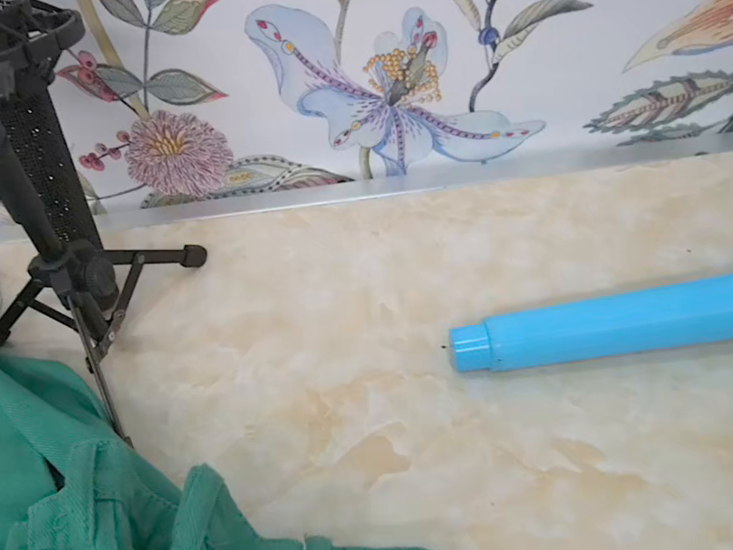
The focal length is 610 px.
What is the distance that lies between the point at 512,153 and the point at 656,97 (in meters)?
0.105

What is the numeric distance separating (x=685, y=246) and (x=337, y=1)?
27.5 cm

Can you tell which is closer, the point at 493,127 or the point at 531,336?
the point at 531,336

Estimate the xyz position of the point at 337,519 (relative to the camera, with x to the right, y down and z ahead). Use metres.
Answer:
(-0.018, 0.127, 0.330)

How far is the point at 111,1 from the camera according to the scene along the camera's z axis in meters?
0.415

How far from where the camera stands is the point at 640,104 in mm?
518

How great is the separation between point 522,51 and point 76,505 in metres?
0.407

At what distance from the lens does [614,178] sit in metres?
0.492

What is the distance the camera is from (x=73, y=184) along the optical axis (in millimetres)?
380

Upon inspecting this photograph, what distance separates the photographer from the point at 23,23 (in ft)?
1.073

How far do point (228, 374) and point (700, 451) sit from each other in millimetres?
274

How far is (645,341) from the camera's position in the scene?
0.377 m

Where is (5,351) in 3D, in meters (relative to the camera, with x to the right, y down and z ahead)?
(-0.270, 0.052, 0.416)

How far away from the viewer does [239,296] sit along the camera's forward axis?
43.8cm

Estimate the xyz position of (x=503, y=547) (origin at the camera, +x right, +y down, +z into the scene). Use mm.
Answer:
(69, 133, 319)

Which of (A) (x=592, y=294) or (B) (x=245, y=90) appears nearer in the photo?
(A) (x=592, y=294)

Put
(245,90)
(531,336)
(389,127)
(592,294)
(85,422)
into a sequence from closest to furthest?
1. (85,422)
2. (531,336)
3. (592,294)
4. (245,90)
5. (389,127)

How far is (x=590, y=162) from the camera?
523 millimetres

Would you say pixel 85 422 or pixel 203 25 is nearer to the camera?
pixel 85 422

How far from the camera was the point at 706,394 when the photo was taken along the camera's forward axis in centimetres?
37.2

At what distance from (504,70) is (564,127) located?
0.238ft

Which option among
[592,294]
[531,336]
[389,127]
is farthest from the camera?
[389,127]

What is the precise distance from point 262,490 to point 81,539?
0.124 metres
